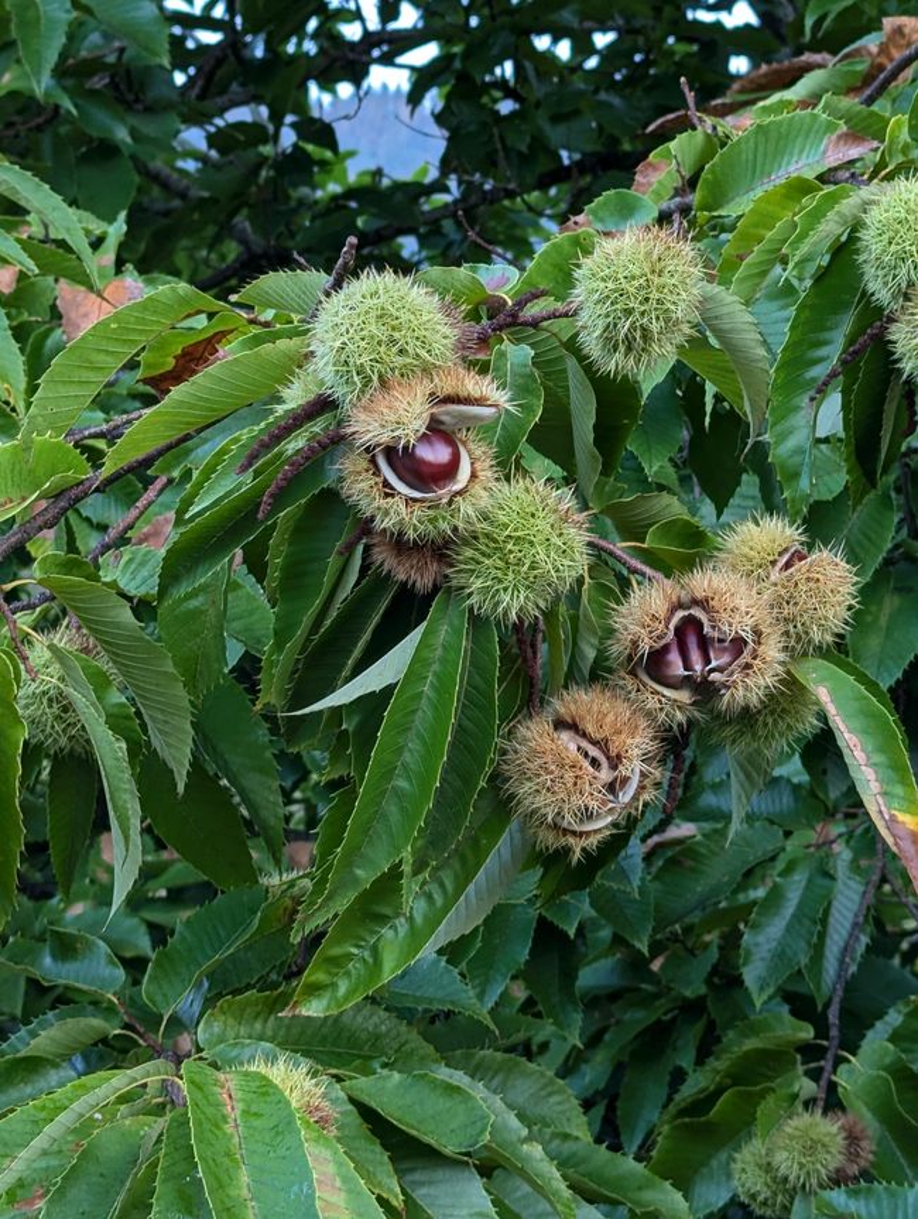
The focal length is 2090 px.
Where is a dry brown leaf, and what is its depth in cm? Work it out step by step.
Location: (188, 363)
Endpoints: (151, 387), (232, 332)
Span in the image = √((232 − 151)² + (387 − 332)²) = 98 px
Real span ≈ 4.0 cm
Depth = focal length × real span / span in the image = 2090 × 4.0 / 98 = 85.3 cm
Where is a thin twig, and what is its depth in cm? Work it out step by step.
Location: (845, 975)
Endpoints: (817, 1110), (879, 839)
Span in the image = √((879 − 817)² + (1110 − 839)²) = 278 px
Real span ≈ 14.3 cm
Depth = focal length × real span / span in the image = 2090 × 14.3 / 278 = 107.5 cm
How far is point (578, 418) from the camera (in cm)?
80.8
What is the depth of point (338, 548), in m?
0.744
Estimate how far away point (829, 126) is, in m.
0.876
